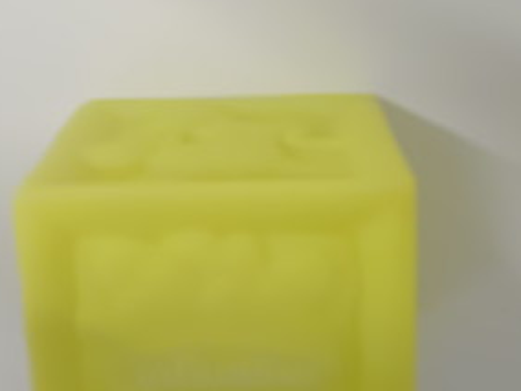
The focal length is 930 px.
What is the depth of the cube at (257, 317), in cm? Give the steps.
Physical span: about 5.4 cm
Endpoints: (25, 323), (414, 313)
Span in the image = sqrt((414 - 25)^2 + (323 - 313)^2) = 389 px
Depth = focal length * physical span / span in the image = 930 * 5.4 / 389 = 12.9 cm
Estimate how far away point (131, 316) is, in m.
0.130
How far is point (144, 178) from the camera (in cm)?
13.1
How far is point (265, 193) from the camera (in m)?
0.127
